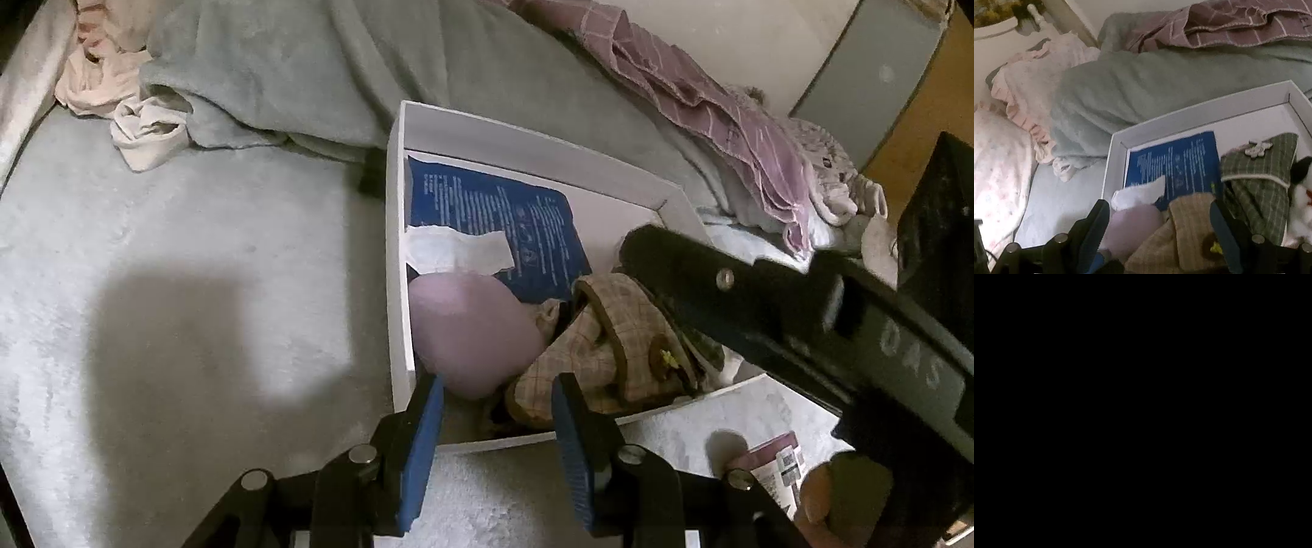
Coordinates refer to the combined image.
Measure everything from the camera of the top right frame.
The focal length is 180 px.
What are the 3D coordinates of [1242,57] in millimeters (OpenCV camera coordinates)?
(122, -105, 190)

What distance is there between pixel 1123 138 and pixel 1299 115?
9.87 inches

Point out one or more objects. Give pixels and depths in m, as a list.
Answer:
- white paper slip (1140, 195): 0.207 m
- blue printed pack (1175, 162): 0.223 m
- green checked pouch (1264, 186): 0.109 m

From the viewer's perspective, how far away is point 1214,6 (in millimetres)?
551

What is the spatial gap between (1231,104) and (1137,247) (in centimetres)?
20.0

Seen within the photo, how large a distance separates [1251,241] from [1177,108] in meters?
0.200

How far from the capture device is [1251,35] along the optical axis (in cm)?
18.0

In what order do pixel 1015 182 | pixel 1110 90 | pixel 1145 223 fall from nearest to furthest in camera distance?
pixel 1145 223 → pixel 1110 90 → pixel 1015 182

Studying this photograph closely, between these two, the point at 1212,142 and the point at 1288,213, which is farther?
the point at 1212,142

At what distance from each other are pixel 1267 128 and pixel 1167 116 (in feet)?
0.431

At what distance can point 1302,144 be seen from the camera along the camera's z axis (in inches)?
5.82

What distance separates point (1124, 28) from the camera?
0.574 meters

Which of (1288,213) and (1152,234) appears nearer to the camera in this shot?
(1288,213)

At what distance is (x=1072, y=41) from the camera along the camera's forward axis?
85.7 centimetres

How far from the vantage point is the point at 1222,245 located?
3.12 inches

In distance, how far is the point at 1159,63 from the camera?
0.253 meters

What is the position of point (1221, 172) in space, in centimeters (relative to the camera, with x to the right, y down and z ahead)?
(6.8, 3.1, 14.6)

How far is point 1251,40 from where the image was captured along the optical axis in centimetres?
17.8
